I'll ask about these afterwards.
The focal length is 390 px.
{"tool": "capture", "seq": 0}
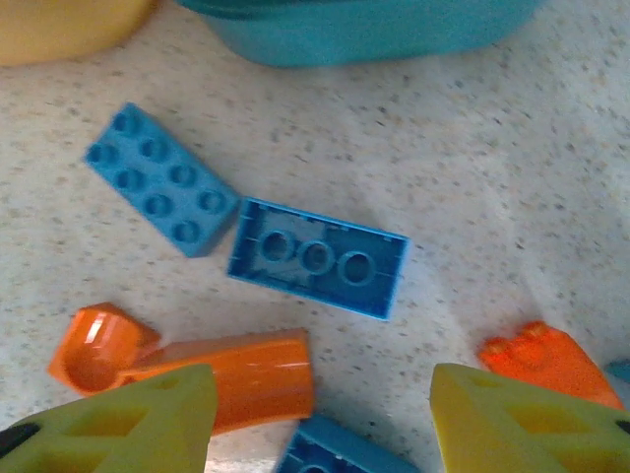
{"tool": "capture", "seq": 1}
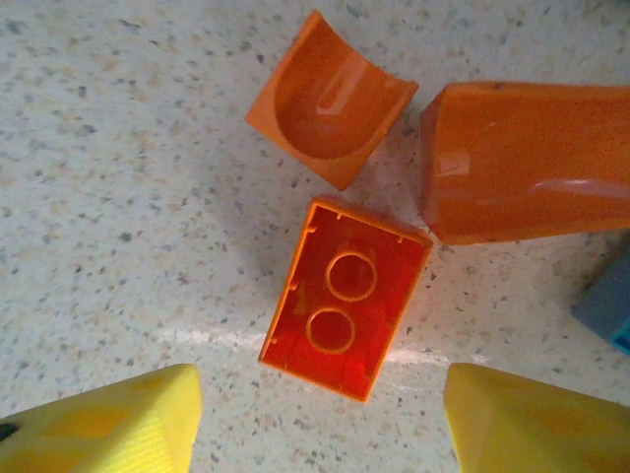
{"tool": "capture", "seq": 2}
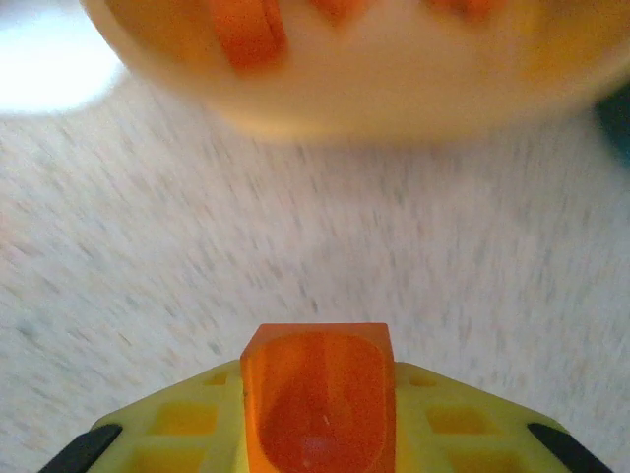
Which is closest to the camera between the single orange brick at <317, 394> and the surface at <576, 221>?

The single orange brick at <317, 394>

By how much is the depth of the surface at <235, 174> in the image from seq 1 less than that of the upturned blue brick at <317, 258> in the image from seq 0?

2.7cm

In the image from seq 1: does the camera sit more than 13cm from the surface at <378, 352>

No

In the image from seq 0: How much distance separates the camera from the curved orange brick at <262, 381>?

Around 15.3cm

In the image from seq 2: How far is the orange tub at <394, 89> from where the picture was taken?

Around 15.9cm

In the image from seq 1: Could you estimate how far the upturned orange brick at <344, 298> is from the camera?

Around 9.9cm

